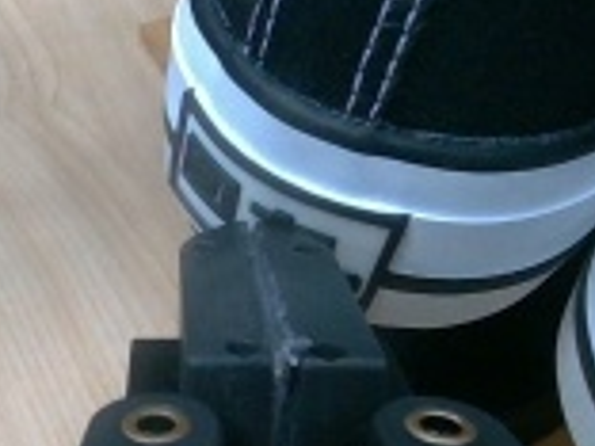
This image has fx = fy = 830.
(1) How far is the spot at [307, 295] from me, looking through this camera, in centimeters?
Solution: Roughly 10.0 cm.
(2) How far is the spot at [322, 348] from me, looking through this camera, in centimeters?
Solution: Roughly 8.7 cm.
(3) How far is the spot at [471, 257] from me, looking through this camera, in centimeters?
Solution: Roughly 16.2 cm.
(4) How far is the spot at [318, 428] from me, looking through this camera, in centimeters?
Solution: Roughly 8.3 cm.
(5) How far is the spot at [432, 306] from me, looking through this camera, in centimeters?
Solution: Roughly 16.9 cm.
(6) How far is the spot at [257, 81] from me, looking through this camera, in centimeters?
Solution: Roughly 15.4 cm.
